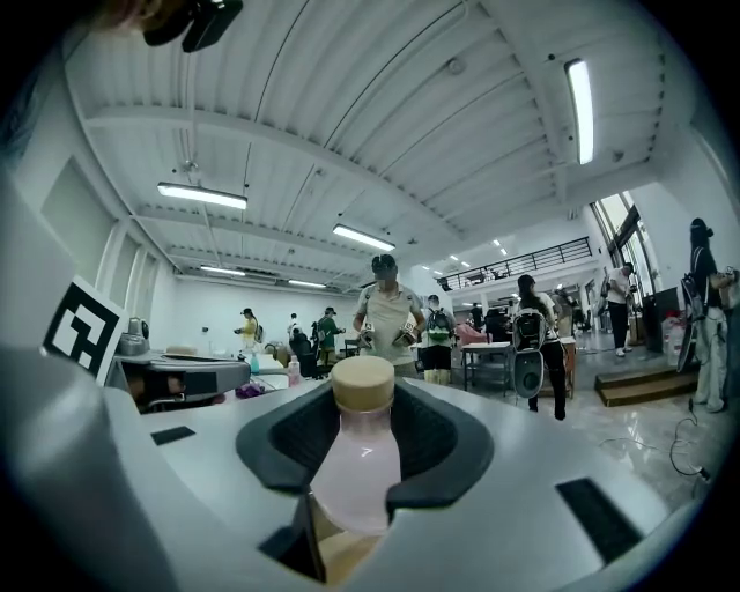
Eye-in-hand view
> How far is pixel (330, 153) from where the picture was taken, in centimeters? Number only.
143.2
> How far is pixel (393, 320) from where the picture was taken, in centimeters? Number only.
131.2
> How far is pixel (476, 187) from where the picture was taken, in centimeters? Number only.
188.1
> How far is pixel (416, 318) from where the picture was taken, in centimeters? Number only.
138.4
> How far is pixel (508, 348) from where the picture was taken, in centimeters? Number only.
209.6
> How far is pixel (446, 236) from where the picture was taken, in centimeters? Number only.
314.4
